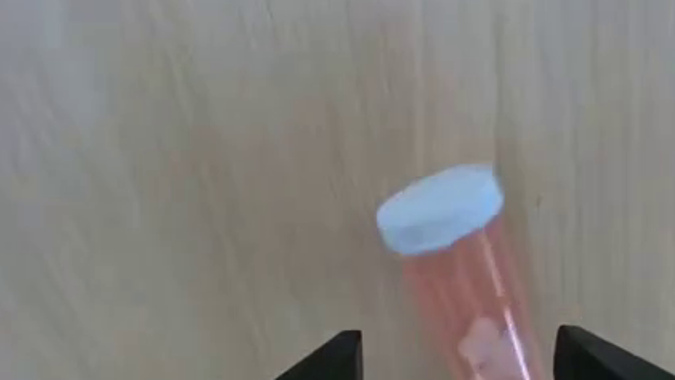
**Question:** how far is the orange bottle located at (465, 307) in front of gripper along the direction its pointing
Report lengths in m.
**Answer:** It's 0.021 m.

